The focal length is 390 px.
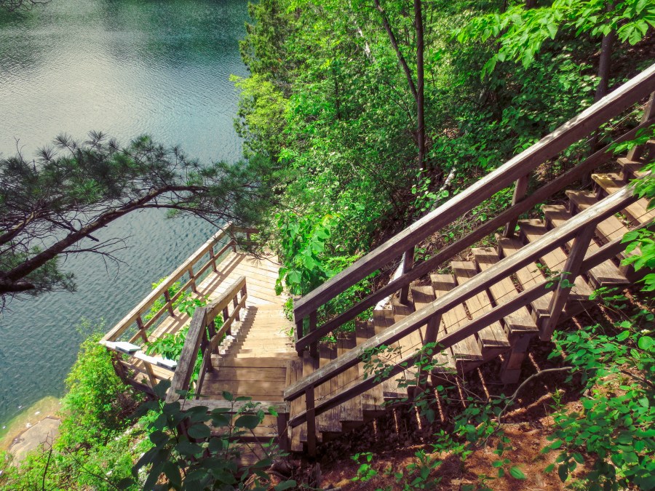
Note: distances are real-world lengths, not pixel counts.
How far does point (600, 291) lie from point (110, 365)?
8882 mm

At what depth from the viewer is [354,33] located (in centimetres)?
1072

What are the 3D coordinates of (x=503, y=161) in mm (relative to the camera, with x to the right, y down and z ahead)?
(2334, -1121, 5141)

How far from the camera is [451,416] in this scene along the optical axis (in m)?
3.26

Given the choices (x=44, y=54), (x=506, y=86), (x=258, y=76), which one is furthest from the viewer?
(x=44, y=54)

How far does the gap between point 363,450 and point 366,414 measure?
0.46 meters

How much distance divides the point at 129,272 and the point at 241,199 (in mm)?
10775

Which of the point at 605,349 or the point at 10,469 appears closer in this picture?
the point at 605,349

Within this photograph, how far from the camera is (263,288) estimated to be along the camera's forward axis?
9539 millimetres

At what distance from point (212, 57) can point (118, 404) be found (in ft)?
84.3

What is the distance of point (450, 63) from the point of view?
6.72 metres

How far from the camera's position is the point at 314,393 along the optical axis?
3.51 m

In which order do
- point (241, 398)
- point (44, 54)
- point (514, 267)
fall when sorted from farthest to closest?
point (44, 54) → point (514, 267) → point (241, 398)

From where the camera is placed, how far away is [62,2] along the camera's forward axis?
31.6 meters

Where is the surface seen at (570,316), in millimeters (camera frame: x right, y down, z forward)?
(1770, 518, 2814)

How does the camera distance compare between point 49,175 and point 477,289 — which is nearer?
point 477,289

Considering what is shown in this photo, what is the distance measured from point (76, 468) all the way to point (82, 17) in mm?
36120

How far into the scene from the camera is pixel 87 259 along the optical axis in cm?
1509

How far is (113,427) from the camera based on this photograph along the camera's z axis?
8273 millimetres

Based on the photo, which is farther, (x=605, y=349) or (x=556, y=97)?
(x=556, y=97)

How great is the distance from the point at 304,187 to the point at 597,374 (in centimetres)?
617

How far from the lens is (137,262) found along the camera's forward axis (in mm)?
14742

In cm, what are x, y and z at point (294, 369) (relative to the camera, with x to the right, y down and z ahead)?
(-33, 121, 380)
